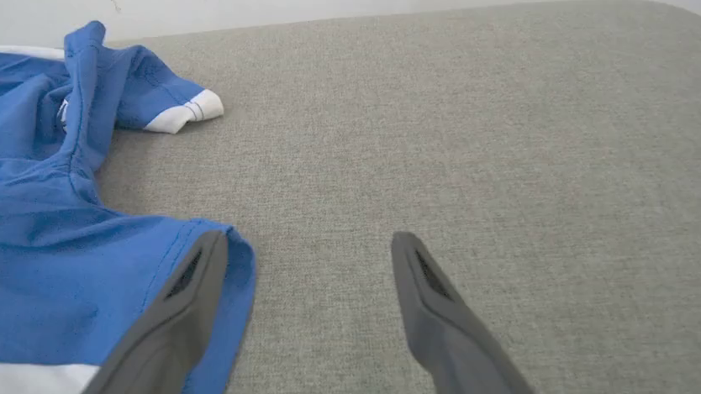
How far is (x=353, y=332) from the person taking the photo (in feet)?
0.547

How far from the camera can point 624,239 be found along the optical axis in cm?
19.9

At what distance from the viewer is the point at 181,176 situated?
8.63 inches

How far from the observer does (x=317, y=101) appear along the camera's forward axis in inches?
10.57

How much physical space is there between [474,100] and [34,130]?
0.835 feet

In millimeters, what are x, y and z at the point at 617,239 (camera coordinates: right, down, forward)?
(120, 19, 199)

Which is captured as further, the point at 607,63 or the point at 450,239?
the point at 607,63

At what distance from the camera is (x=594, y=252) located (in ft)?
0.636

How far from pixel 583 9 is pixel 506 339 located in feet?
1.142

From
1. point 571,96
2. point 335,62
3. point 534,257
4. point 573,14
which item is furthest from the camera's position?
point 573,14

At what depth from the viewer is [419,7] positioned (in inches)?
19.09

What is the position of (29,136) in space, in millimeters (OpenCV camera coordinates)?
(-166, -31, 197)

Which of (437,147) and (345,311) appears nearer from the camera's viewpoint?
(345,311)

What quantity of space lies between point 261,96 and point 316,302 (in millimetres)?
156

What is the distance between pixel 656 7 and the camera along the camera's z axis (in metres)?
0.404

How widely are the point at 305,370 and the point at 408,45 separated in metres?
0.256

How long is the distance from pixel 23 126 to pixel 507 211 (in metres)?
0.247

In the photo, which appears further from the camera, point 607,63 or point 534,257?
point 607,63

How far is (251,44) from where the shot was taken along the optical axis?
0.341 metres

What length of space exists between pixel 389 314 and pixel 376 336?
0.41 inches

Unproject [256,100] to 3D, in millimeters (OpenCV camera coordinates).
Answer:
(-62, -64, 269)

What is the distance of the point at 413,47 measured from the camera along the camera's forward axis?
32.5cm

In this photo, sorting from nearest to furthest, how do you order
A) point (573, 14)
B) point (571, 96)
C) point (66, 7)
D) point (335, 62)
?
point (571, 96)
point (335, 62)
point (573, 14)
point (66, 7)
